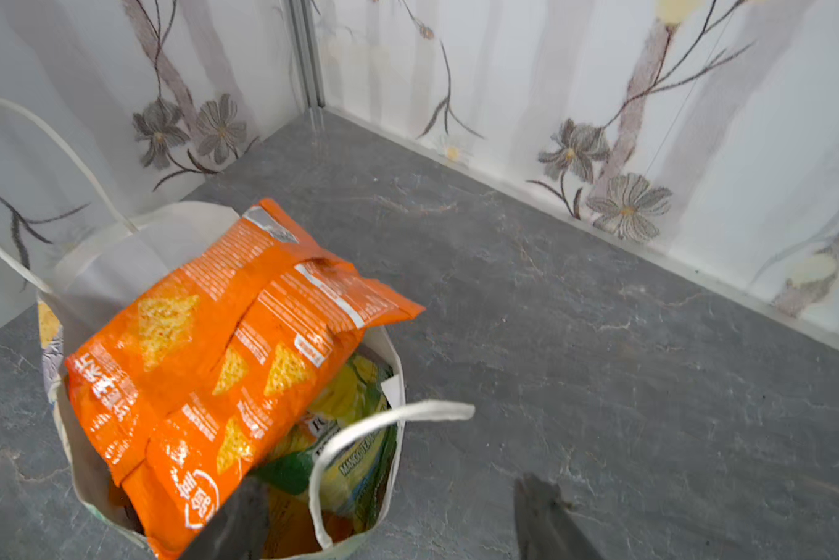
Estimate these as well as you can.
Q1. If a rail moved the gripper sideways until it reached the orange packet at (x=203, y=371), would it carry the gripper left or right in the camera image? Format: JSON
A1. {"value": "left"}

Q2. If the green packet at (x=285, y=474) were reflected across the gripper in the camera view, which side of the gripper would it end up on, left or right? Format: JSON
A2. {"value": "right"}

